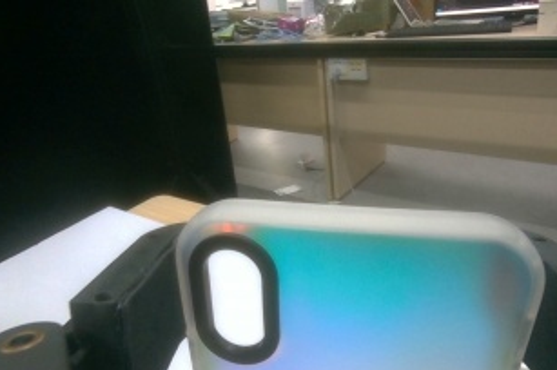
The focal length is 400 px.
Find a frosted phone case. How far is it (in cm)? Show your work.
Location: (401, 289)
Edges: (185, 317), (534, 317)
Apparent size = 534 − 185 = 349 px
Real size ≈ 6.5 cm
Depth = focal length × real size ÷ apparent size = 400 × 6.5 ÷ 349 = 7.4 cm
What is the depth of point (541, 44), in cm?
117.2
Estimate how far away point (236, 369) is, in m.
0.079
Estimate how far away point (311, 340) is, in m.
0.076
